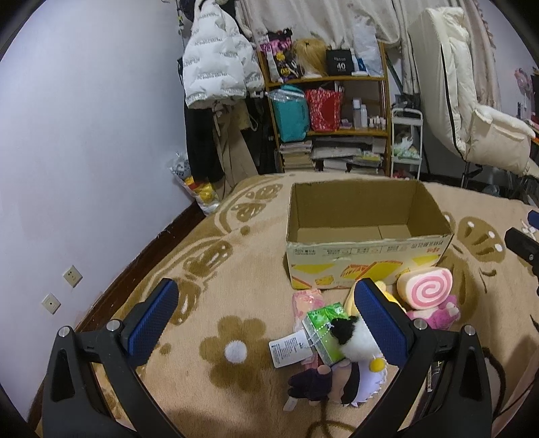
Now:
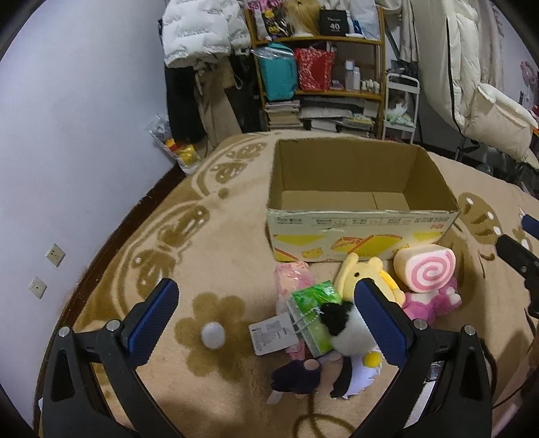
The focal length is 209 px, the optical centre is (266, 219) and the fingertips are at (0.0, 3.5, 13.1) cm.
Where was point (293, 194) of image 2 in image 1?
[308, 230]
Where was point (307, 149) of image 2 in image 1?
[319, 191]
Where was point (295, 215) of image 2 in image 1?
[310, 247]
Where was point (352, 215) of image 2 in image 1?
[357, 244]
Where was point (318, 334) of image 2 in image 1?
[329, 345]
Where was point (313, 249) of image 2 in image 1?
[325, 277]
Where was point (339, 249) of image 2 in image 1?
[347, 276]
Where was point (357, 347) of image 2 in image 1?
[363, 354]
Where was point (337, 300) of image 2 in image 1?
[345, 317]
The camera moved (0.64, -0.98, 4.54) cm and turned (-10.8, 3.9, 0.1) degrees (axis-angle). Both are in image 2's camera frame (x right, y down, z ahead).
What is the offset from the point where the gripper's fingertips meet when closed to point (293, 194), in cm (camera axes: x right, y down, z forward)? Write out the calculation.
Match in image 1: (308, 230)
Lens distortion: small
With the camera's turn undone = (308, 230) rotated by (10.8, -3.9, -0.1) degrees = (294, 190)
Parallax in y = 190 − 194 = -4 px, too small to triangulate
Estimated depth ≈ 36.0 cm
Right of the camera ≈ 4.6 cm
Down from the camera ≈ -4.5 cm
From the fingertips = (right, down, depth) − fingertips = (4.6, -4.5, 36.0) − (0.0, 3.5, 13.1) = (4.6, -8.0, 22.9) cm
Would the fingertips close on that exact spot? no
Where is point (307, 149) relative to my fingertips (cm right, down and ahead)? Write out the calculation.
Match in image 1: (319, 191)
Lens distortion: small
With the camera's turn undone = (319, 191) rotated by (10.8, -3.9, -0.1) degrees = (306, 150)
Parallax in x = 306 − 307 = -1 px, too small to triangulate
Estimated depth ≈ 29.6 cm
Right of the camera ≈ 6.1 cm
Down from the camera ≈ -10.5 cm
From the fingertips = (right, down, depth) − fingertips = (6.1, -10.5, 29.6) − (0.0, 3.5, 13.1) = (6.1, -14.0, 16.5) cm
Would the fingertips close on that exact spot? no
